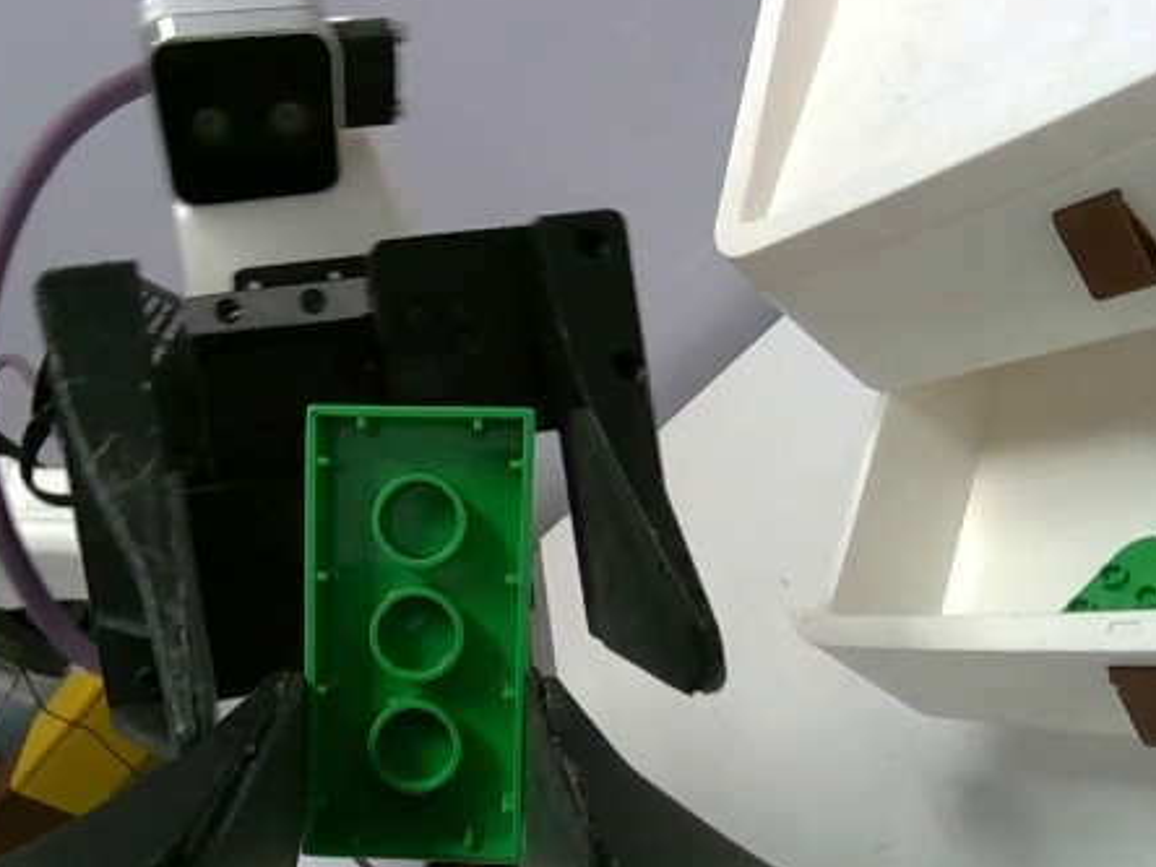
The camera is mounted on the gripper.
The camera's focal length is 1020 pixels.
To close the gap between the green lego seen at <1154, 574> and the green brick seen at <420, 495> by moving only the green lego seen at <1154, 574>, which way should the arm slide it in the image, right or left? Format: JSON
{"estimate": "left"}

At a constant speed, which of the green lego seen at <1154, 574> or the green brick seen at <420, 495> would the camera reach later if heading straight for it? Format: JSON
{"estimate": "the green lego"}

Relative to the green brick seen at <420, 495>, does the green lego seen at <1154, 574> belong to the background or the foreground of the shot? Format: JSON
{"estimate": "the background"}

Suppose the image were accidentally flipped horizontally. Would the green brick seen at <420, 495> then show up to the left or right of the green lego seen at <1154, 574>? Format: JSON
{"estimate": "right"}

